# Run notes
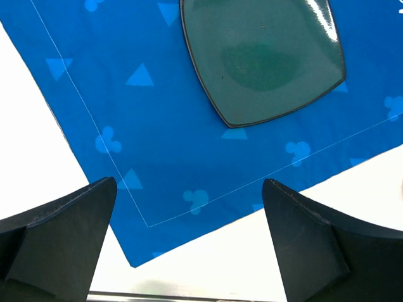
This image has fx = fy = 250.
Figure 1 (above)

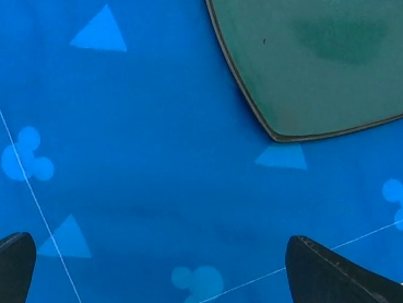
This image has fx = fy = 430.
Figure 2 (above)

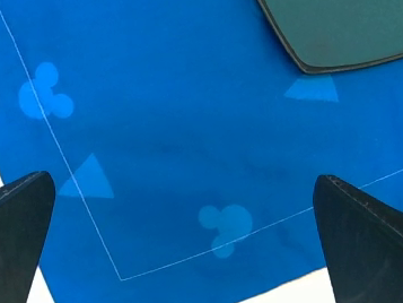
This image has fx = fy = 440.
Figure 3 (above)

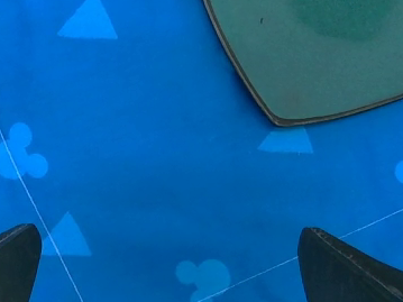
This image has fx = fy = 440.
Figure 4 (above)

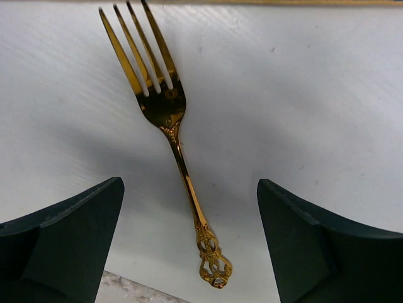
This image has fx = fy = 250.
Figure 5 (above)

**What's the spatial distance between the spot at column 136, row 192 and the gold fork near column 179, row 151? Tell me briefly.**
0.041 m

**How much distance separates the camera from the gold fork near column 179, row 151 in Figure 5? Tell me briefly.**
Looks like 0.151 m.

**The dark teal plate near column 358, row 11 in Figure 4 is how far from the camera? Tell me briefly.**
About 0.271 m from the camera.

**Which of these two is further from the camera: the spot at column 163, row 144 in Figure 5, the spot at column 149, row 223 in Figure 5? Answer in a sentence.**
The spot at column 149, row 223 in Figure 5 is the more distant one.

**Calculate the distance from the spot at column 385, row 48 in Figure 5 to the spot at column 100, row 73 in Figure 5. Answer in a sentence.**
That's roughly 0.156 m.

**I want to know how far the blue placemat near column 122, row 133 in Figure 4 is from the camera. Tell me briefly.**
Estimated at 0.272 m.

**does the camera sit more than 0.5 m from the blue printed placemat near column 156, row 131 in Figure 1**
no

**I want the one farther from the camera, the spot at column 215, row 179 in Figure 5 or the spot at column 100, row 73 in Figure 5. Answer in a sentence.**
The spot at column 215, row 179 in Figure 5 is farther.

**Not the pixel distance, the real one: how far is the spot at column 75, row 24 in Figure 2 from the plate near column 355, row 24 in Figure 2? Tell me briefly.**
Just about 0.177 m.

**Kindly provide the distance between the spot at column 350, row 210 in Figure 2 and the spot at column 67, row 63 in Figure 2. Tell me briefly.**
Estimated: 0.211 m.

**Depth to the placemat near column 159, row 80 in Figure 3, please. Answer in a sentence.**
I'd say 0.271 m.

